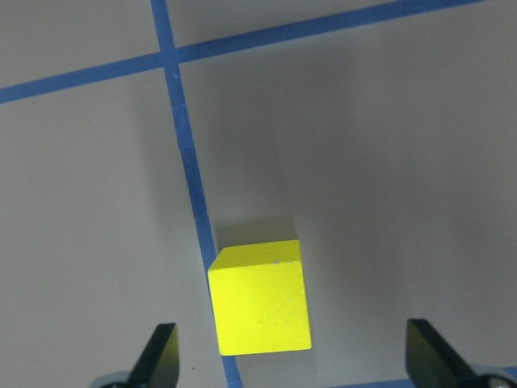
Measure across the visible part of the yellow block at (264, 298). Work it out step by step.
Real span ≈ 5.0 cm
Edges: (213, 304), (304, 294)
Apparent span = √((304 − 213)² + (304 − 294)²) = 92 px
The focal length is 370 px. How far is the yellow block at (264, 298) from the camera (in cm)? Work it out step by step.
Depth = focal length × real span ÷ apparent span = 370 × 5.0 ÷ 92 = 20.1 cm
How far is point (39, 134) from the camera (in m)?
0.25
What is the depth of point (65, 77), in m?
0.24
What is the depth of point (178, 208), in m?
0.25
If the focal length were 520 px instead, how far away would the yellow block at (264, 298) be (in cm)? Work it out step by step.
Depth = focal length × real span ÷ apparent span = 520 × 5.0 ÷ 92 = 28.3 cm
